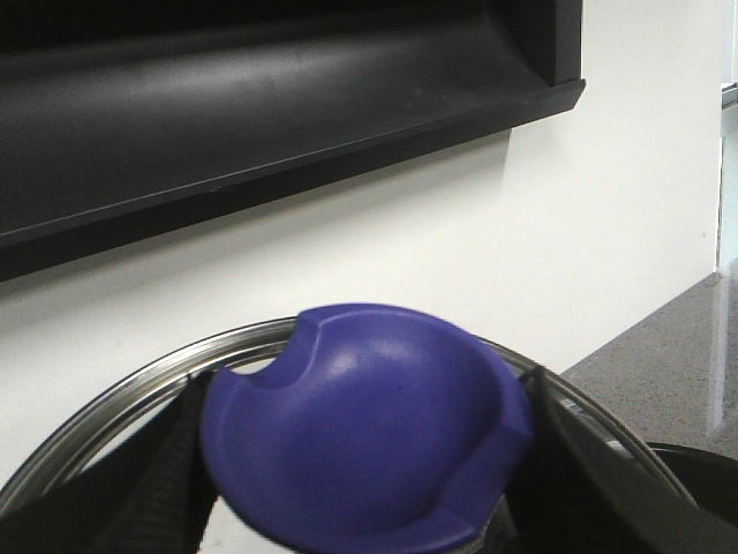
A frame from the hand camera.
- range to pixel (157, 513) (millimetres): 79
- d(pixel (479, 470), pixel (690, 206)) (millimetres): 739
- pixel (88, 419) distance from pixel (157, 513) (millimetres): 92
- pixel (88, 419) z-depth (millimetres): 157
- nearer item, pixel (250, 177) vs pixel (690, 206): pixel (250, 177)
- pixel (62, 127) distance from viewpoint (millimetres): 282
- pixel (509, 491) z distance from camera (millimetres): 110
- range pixel (509, 491) to pixel (62, 127) (millimetres): 270
